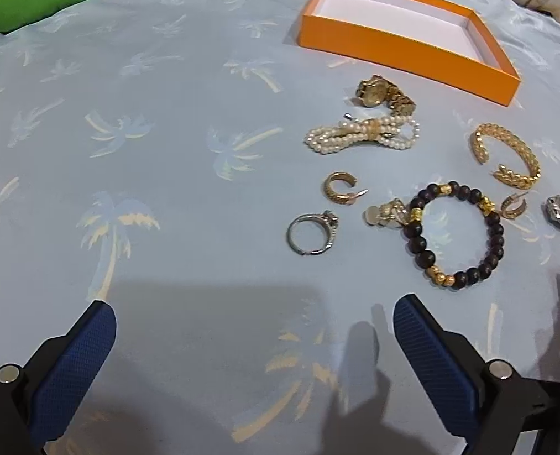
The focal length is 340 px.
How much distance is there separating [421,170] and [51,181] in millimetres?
214

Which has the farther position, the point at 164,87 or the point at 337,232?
the point at 164,87

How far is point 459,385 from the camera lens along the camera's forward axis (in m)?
0.070

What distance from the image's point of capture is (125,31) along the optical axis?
0.275m

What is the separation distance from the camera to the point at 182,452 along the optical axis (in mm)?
96

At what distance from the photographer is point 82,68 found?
9.06 inches

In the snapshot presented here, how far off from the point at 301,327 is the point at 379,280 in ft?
0.134

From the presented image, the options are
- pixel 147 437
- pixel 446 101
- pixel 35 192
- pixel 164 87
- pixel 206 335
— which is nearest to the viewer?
pixel 147 437

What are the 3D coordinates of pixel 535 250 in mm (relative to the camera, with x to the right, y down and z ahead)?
(151, 17, 159)

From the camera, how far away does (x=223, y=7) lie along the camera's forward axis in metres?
0.317

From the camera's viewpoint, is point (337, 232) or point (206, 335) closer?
point (206, 335)

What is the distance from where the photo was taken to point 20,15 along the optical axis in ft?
0.962

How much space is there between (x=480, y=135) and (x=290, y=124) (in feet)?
0.450

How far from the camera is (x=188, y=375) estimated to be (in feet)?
0.372

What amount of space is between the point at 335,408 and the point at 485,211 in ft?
0.443

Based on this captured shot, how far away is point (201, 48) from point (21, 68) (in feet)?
0.623

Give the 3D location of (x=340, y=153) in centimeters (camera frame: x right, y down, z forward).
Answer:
(3.5, -4.2, 18.9)

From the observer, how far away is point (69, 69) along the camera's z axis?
231mm

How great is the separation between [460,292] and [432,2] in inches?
16.03

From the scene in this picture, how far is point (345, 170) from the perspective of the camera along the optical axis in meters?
0.181

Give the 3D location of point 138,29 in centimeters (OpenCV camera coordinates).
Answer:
(-14.2, -20.1, 28.1)

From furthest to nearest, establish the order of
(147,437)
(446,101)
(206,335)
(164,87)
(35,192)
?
(446,101), (164,87), (35,192), (206,335), (147,437)

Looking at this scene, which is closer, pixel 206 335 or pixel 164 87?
pixel 206 335
